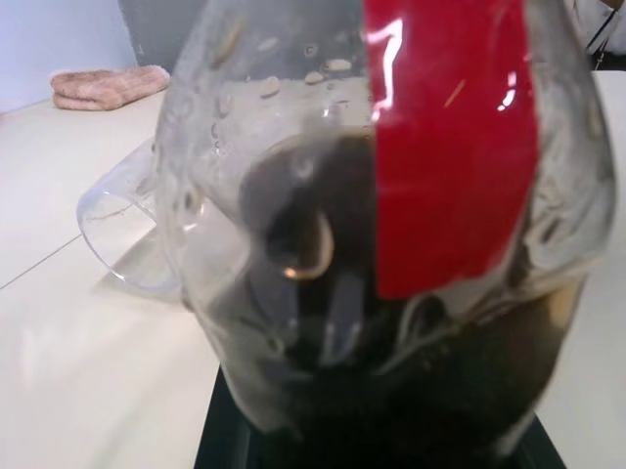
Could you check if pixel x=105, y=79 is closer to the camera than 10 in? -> No
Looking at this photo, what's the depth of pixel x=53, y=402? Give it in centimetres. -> Roughly 16.4 cm
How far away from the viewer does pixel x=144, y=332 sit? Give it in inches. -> Roughly 7.6 in
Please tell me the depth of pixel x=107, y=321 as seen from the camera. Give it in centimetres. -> Roughly 20.2 cm
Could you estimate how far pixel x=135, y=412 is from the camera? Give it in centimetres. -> Roughly 15.8 cm
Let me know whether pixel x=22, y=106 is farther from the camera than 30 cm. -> Yes
